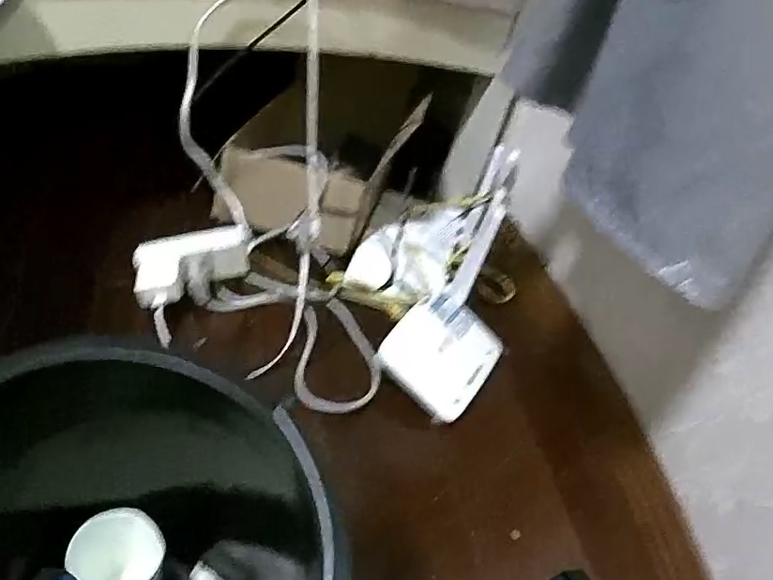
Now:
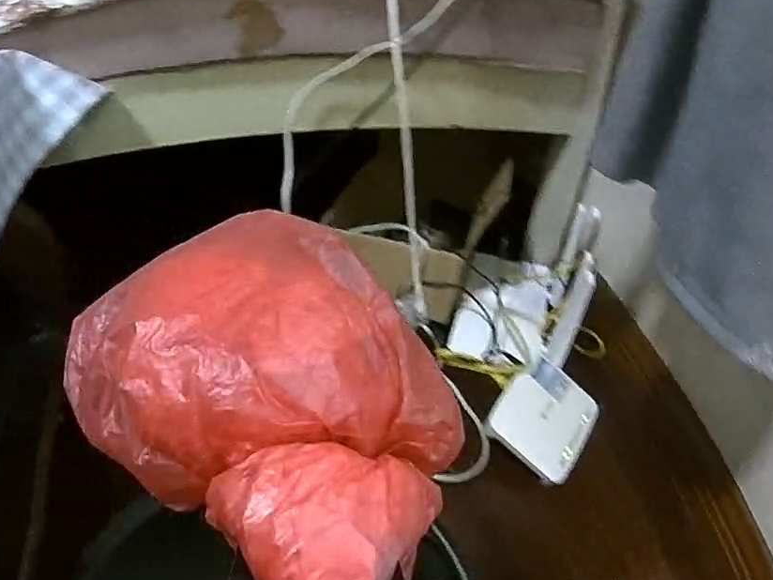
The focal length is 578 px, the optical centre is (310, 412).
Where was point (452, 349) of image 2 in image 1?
[348, 278]
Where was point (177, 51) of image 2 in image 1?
out of view
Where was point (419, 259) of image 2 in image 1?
[317, 182]
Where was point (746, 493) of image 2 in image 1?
[660, 451]
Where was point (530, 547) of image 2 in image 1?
[418, 488]
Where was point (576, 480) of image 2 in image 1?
[471, 423]
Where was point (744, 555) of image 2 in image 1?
[655, 515]
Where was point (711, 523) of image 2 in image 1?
[620, 479]
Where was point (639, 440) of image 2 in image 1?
[545, 389]
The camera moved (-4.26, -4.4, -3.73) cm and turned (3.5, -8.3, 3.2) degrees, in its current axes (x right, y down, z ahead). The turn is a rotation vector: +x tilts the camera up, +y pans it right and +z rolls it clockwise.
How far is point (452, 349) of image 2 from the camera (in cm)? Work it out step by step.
Match in image 1: (348, 278)
Lens distortion: small
Without the rotation = (348, 278) rotated by (-3.5, 8.3, -3.2) degrees = (426, 308)
Parallax in y = 308 - 349 = -41 px
Pixels from centre = 308 - 412 = -104 px
Depth = (focal length * move down - pixels from centre * move ahead) / parallax = (578 * (-4.4) - (-104) * (-3.73)) / (-41) = (-2543.2 - 387.92) / (-41) = -2931.12 / (-41) = 71.5 cm
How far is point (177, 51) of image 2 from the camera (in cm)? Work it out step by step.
Match in image 1: out of view, so can't triangulate
Estimated depth: about 51.6 cm
